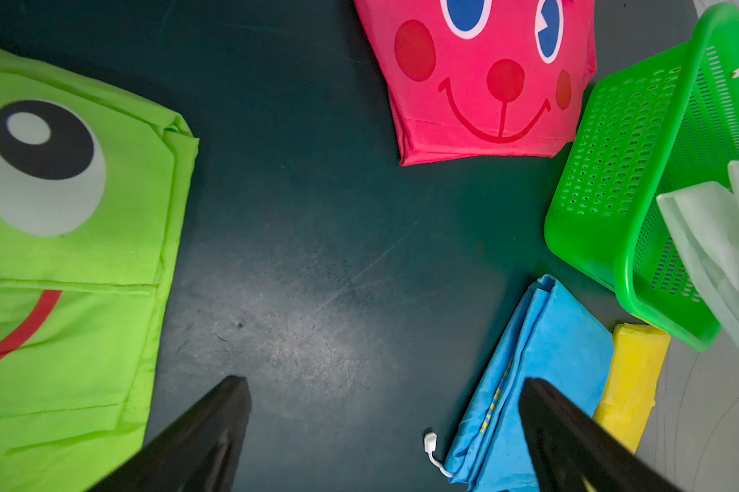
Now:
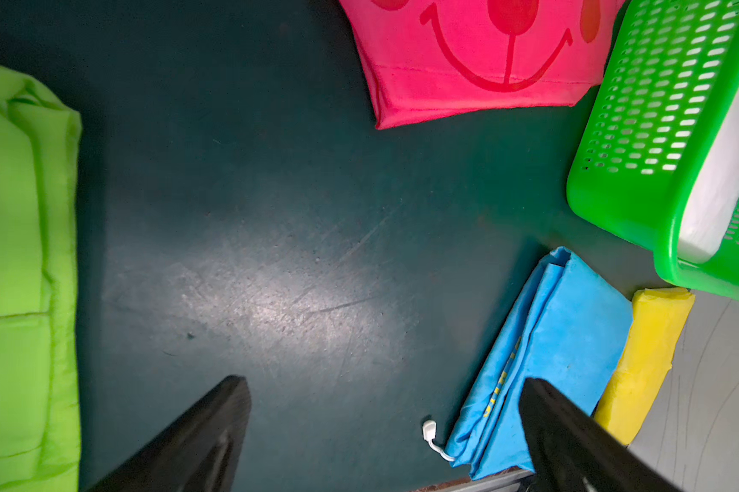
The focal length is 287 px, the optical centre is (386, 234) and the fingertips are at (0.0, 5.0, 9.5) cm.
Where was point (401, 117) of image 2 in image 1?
[419, 157]
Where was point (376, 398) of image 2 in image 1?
[384, 403]
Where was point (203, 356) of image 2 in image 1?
[248, 343]
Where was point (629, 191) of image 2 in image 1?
[593, 231]
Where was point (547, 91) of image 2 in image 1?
[532, 144]
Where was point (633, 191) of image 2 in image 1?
[596, 231]
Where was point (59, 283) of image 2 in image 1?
[166, 265]
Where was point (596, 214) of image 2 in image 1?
[568, 253]
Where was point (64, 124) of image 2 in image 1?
[192, 147]
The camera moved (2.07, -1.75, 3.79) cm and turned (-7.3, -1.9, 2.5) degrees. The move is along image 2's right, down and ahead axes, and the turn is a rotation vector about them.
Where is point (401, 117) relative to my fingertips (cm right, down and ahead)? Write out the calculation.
Match in image 1: (419, 157)
Lens distortion: small
Corrected for the turn = (419, 157) rotated by (7.3, 1.9, -2.5) degrees = (426, 114)
Shift in x = 426 - 401 = 25 px
Pixels from centre = 426 - 386 = 40 px
Depth = (focal length * move right - pixels from centre * move ahead) / shift = (287 * 2.07 - 40 * 3.79) / 25 = (594.09 - 151.6) / 25 = 442.49 / 25 = 17.7 cm
Right of the camera ~ 0.9 cm
Down from the camera ~ -6.8 cm
Offset = (right, down, depth) - fingertips = (0.9, -6.8, 17.7) - (0.0, 5.0, 9.5) = (0.9, -11.8, 8.2) cm
If I closed now, would that point be between the fingertips? no
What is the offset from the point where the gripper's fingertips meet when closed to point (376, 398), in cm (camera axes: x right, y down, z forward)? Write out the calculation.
Match in image 1: (384, 403)
Lens distortion: small
Corrected for the turn = (384, 403) rotated by (7.3, 1.9, -2.5) degrees = (400, 357)
Shift in y = 357 - 398 = -41 px
Pixels from centre = 357 - 234 = 123 px
Depth = (focal length * move down - pixels from centre * move ahead) / shift = (287 * (-1.75) - 123 * 3.79) / (-41) = (-502.25 - 466.17) / (-41) = -968.42 / (-41) = 23.6 cm
Right of the camera ~ -0.8 cm
Down from the camera ~ 12.7 cm
Offset = (right, down, depth) - fingertips = (-0.8, 12.7, 23.6) - (0.0, 5.0, 9.5) = (-0.8, 7.7, 14.1) cm
If I closed now, would that point be between the fingertips? no
